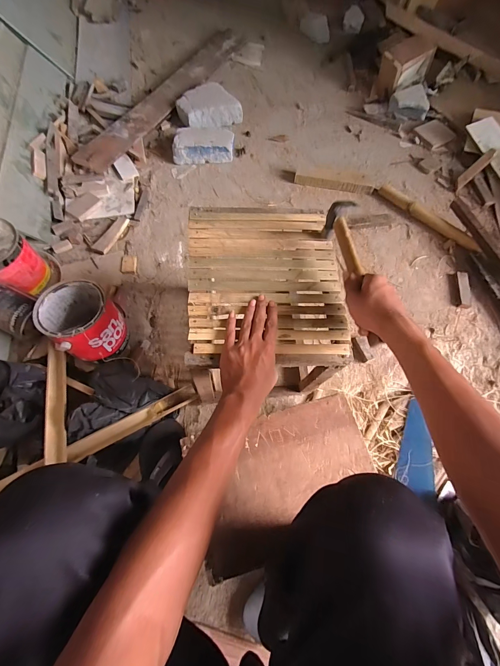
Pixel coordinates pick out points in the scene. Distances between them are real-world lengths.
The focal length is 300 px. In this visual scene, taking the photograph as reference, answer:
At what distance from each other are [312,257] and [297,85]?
1171mm

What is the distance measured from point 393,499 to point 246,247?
432 millimetres

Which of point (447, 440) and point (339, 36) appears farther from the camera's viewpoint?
point (339, 36)

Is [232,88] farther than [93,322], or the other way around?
[232,88]

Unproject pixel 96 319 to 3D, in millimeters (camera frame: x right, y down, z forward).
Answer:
(-330, -28, 644)

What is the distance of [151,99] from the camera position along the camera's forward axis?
114.6 centimetres

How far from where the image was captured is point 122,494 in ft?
0.969

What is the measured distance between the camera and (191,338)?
467mm

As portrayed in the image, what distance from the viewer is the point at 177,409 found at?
727 millimetres

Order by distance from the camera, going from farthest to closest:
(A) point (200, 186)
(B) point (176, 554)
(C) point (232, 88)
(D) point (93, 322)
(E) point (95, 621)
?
1. (C) point (232, 88)
2. (A) point (200, 186)
3. (D) point (93, 322)
4. (B) point (176, 554)
5. (E) point (95, 621)

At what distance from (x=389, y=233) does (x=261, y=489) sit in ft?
2.817

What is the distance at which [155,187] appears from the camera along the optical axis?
1.017 meters

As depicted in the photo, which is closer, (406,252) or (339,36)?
(406,252)

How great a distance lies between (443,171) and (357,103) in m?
0.463

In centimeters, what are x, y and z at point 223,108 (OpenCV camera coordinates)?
(-9.9, -83.8, 111.5)

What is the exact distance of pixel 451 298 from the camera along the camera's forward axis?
0.878 meters

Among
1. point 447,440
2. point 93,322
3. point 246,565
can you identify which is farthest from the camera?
point 93,322

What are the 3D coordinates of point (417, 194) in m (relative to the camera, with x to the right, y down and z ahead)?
(0.579, -0.480, 1.036)

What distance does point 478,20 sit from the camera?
1.260 m

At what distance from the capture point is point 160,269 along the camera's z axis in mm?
896

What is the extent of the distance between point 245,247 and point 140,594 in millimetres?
478

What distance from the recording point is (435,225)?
3.152 feet

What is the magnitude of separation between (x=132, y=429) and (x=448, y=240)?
1.061 m
